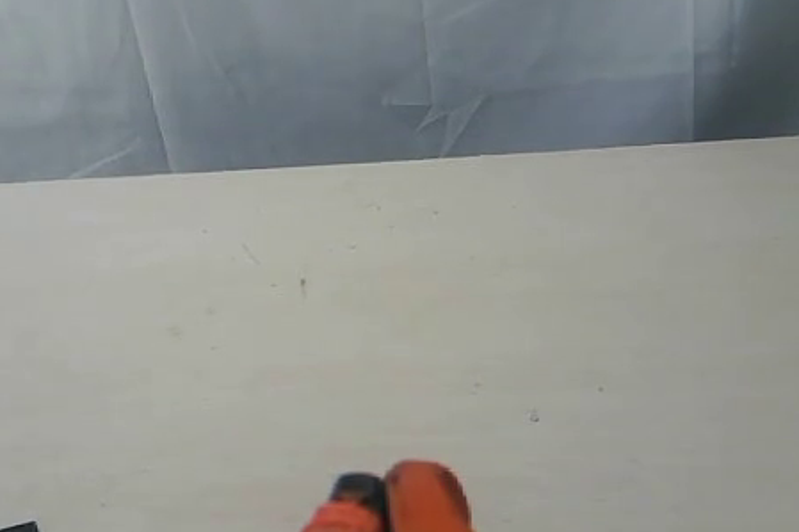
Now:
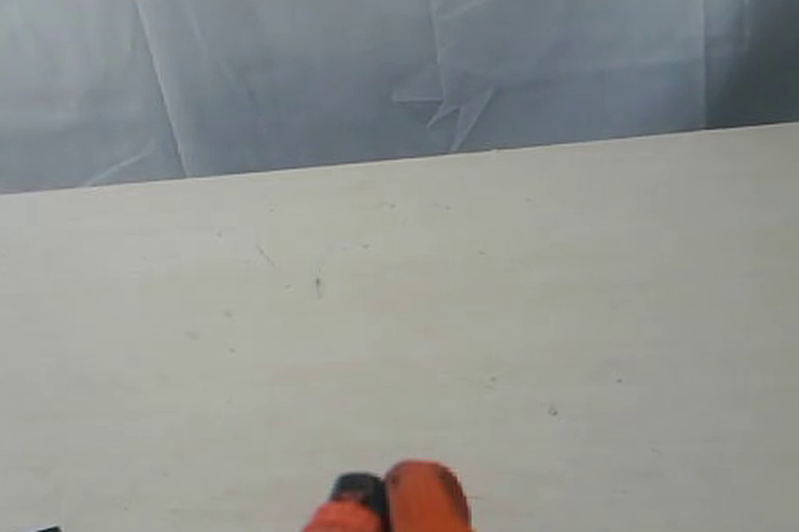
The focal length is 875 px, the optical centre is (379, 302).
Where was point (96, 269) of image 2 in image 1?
[79, 263]
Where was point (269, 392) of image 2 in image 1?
[253, 390]
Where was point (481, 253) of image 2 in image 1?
[469, 257]
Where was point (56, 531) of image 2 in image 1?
[32, 526]
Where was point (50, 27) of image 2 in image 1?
[38, 19]
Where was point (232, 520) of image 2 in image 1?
[213, 518]
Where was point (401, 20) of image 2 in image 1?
[393, 24]
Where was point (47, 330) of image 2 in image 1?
[26, 322]
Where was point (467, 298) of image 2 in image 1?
[454, 301]
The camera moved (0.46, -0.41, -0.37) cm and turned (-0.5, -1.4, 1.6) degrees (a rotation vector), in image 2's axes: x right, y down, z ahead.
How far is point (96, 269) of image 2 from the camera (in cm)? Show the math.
Match in image 1: (79, 263)
Lens distortion: small
With the camera's turn undone = (79, 263) rotated by (0.5, 1.4, -1.6) degrees = (102, 264)
Disparity in x = 102 - 96 = 6 px, too small to triangulate
Estimated depth ≈ 60.0 cm
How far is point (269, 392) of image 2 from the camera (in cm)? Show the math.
Match in image 1: (253, 390)
Lens distortion: small
With the camera's turn undone = (253, 390) rotated by (0.5, 1.4, -1.6) degrees = (277, 385)
Disparity in x = 277 - 269 = 8 px, too small to triangulate
Estimated depth ≈ 45.6 cm
